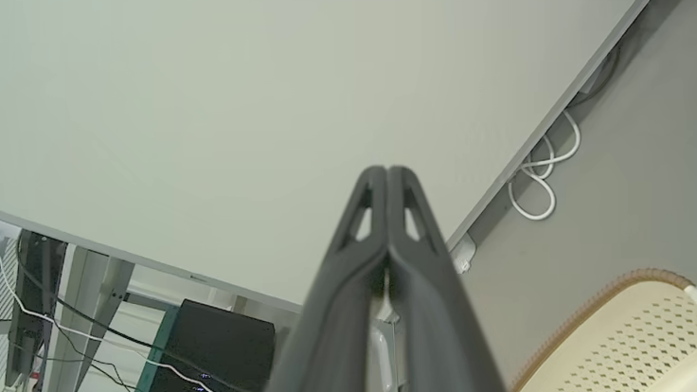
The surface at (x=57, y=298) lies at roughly 107.1 centimetres from the camera.
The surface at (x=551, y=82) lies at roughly 72.0 centimetres from the camera.
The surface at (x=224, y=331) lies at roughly 221.8 centimetres from the camera.
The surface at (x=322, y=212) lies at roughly 88.4 centimetres from the camera.
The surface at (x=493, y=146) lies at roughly 79.3 centimetres from the camera.
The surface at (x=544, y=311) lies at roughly 73.0 centimetres from the camera.
